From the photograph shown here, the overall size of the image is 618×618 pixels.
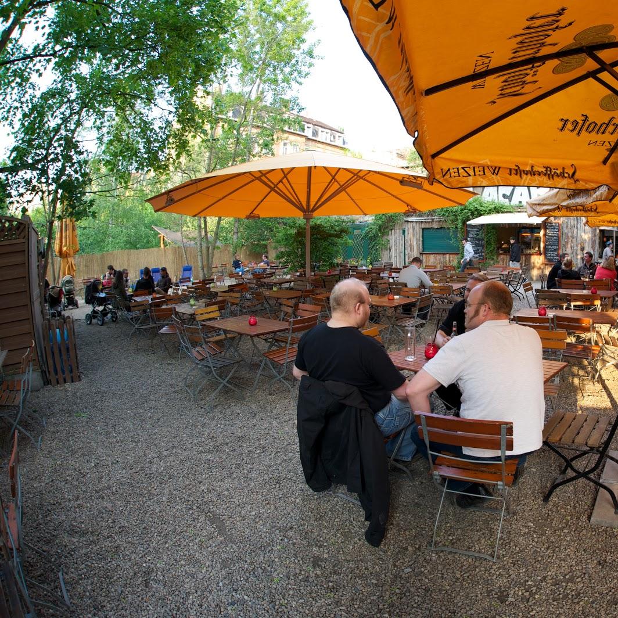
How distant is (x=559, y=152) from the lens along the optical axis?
3352 mm

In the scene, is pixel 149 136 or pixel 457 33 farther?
pixel 149 136

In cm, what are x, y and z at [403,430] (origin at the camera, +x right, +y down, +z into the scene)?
(66, 86, 333)

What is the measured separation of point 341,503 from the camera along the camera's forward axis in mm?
3334

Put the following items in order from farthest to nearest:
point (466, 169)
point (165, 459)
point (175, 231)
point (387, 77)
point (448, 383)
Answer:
1. point (175, 231)
2. point (165, 459)
3. point (466, 169)
4. point (448, 383)
5. point (387, 77)

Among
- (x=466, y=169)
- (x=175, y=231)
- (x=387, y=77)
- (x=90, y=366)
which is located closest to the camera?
(x=387, y=77)

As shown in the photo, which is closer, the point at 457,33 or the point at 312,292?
the point at 457,33

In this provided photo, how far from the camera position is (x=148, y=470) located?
3990 millimetres

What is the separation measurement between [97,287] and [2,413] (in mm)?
8393

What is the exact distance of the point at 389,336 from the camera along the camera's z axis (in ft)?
26.1

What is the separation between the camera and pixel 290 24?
19.6 meters

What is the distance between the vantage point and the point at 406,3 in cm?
131

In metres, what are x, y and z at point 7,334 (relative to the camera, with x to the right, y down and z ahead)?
(-3.92, 0.33, 6.14)

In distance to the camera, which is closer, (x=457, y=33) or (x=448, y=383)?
(x=457, y=33)

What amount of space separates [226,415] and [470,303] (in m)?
3.21

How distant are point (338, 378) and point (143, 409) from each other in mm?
3567

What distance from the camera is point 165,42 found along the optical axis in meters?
8.50

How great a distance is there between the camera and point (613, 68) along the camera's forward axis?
87.0 inches

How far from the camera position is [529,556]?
270cm

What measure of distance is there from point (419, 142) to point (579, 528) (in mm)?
2520

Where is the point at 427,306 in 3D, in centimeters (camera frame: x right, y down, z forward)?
(233, -4, 934)

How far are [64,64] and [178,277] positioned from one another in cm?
1849

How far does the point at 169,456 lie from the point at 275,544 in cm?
167
